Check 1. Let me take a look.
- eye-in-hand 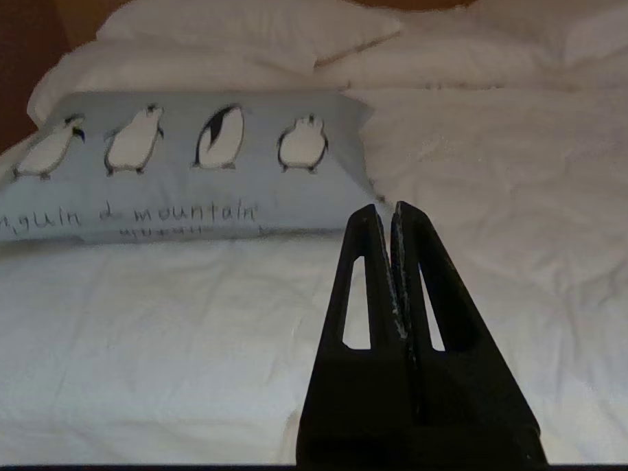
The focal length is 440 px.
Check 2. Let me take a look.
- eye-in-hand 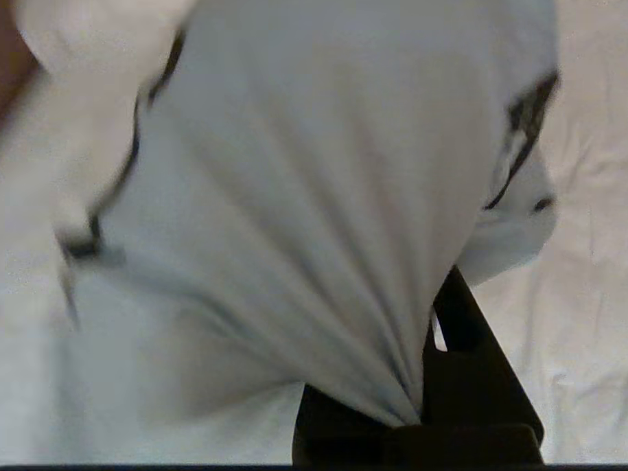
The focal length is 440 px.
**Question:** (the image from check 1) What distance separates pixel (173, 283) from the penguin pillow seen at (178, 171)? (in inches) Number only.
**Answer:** 5.8

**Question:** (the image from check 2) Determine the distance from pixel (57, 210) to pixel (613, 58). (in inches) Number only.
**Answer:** 34.6

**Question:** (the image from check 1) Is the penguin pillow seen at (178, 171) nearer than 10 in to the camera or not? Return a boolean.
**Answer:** False

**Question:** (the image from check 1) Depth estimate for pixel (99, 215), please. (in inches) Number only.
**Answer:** 23.2

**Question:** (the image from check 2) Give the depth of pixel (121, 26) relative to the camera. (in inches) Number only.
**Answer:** 31.8

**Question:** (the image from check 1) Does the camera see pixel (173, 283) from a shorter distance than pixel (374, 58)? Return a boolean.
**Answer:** True

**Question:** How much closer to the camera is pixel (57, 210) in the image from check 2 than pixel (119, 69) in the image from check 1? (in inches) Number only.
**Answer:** 18.1

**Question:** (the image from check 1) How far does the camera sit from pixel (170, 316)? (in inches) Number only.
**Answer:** 20.3

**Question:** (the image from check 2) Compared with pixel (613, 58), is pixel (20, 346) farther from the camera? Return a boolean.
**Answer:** False

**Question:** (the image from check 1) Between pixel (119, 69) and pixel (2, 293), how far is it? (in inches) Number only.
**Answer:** 29.2

